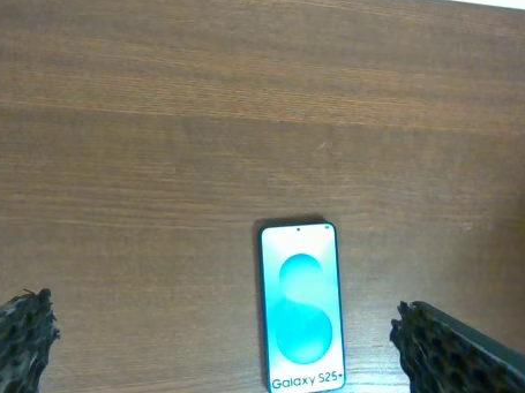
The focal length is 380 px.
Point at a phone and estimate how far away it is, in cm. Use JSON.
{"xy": [304, 325], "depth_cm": 34.8}
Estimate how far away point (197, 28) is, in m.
0.359
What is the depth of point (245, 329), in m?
0.348
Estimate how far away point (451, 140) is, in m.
0.402
